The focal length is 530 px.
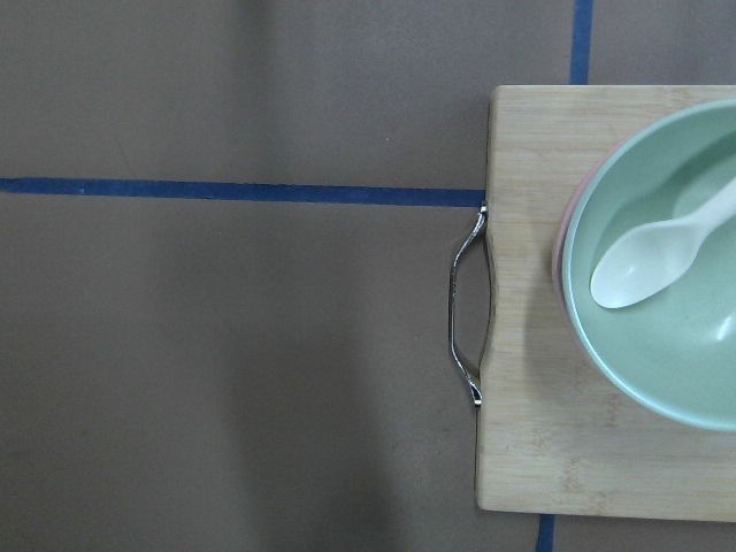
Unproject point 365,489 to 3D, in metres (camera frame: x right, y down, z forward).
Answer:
(-0.003, 0.132, 0.326)

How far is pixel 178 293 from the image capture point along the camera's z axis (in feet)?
1.06

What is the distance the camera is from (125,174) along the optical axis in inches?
12.53

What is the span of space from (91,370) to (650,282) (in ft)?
1.06

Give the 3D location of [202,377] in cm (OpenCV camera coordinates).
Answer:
(-10.2, 6.3, 32.6)

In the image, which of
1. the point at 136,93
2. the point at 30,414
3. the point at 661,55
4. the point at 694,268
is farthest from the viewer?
the point at 30,414

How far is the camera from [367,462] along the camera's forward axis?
0.32m

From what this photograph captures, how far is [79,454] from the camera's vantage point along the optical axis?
336 millimetres

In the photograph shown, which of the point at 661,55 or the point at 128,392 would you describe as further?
the point at 128,392

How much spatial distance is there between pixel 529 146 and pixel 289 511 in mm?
259

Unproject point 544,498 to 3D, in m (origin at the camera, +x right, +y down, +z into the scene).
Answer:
(0.100, 0.129, 0.305)

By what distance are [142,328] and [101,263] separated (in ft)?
0.15

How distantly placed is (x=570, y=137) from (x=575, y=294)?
9.3 centimetres

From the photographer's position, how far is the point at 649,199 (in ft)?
0.87

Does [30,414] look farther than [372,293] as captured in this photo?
Yes

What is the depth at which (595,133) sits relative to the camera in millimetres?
284

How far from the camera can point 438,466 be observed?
321 mm

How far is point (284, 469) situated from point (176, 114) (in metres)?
0.22

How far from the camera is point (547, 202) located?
0.949 feet

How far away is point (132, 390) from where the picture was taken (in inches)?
12.99

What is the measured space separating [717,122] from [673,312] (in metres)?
0.10

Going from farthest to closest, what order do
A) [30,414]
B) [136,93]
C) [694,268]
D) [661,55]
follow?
[30,414] → [136,93] → [661,55] → [694,268]

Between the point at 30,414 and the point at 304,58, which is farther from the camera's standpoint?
the point at 30,414
